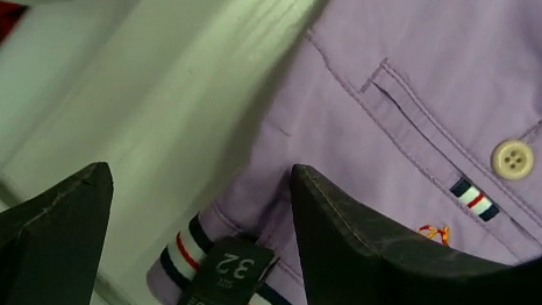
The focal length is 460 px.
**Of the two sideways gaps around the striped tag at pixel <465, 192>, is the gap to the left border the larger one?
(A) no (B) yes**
(B)

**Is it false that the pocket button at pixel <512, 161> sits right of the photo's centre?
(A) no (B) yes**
(A)

